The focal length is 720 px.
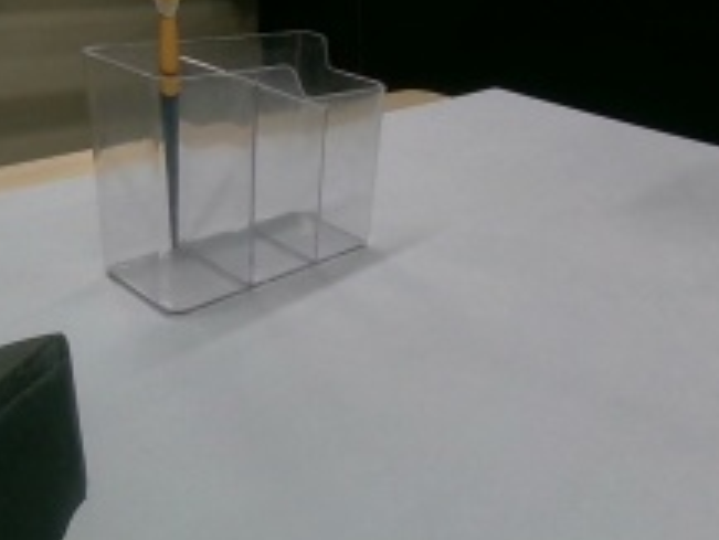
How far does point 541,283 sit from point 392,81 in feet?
4.297

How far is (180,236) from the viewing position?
11.59 inches

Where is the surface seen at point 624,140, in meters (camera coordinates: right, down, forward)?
(0.228, -0.111, 0.625)

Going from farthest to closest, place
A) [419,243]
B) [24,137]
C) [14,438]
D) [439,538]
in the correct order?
1. [24,137]
2. [419,243]
3. [439,538]
4. [14,438]

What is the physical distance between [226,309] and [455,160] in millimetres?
270

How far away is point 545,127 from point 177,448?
498 mm

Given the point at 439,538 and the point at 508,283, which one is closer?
the point at 439,538

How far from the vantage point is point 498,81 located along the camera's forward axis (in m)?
1.412

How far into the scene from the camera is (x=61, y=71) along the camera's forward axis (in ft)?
5.226

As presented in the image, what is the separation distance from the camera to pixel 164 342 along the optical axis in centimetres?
29.0

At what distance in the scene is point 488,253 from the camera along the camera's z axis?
0.398 m

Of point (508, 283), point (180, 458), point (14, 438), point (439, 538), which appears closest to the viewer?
point (14, 438)

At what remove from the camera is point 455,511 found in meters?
0.221

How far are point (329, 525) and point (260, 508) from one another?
0.86 inches

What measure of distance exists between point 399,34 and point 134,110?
135.9cm

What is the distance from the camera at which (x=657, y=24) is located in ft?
3.827

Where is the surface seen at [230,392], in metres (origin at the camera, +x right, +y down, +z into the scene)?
(-0.048, 0.046, 0.265)

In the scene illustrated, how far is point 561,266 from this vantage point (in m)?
0.389

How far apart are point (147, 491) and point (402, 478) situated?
0.265 feet

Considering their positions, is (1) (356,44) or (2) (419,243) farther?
(1) (356,44)

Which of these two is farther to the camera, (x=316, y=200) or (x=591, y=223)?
(x=591, y=223)

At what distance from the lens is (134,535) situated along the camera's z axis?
202mm

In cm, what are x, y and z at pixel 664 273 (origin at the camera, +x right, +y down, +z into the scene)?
(16.7, 0.2, 39.4)
